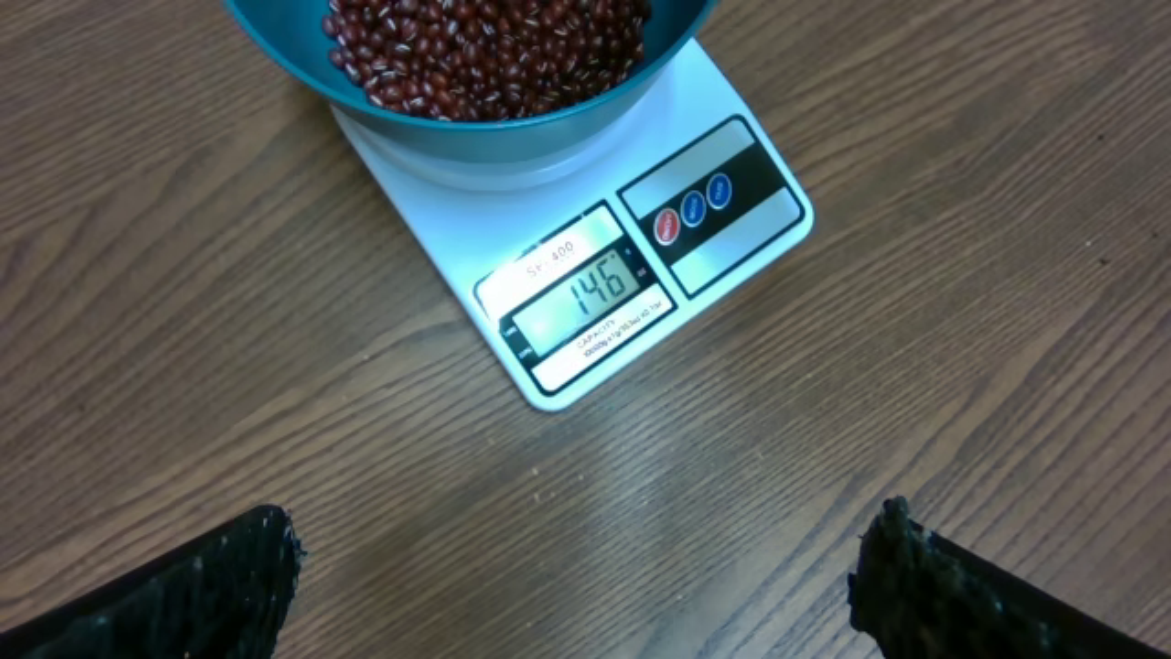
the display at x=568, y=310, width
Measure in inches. 0.8
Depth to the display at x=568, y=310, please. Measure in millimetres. 246
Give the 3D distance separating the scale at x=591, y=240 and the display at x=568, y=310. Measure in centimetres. 3.1
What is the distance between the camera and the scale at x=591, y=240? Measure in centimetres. 24.9
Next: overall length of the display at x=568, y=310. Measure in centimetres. 5.1
